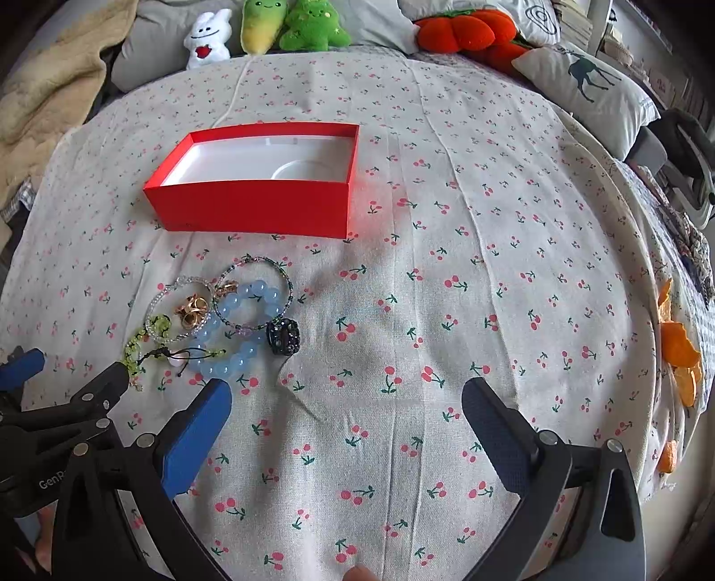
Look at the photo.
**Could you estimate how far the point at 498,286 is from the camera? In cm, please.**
approx. 20.1 centimeters

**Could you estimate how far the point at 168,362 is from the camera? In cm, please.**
approx. 16.5 centimeters

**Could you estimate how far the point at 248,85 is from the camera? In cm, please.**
approx. 32.4 centimeters

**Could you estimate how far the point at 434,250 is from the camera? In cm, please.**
approx. 21.3 centimeters

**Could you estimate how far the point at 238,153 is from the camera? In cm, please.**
approx. 22.0 centimeters

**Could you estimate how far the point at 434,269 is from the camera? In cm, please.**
approx. 20.5 centimeters

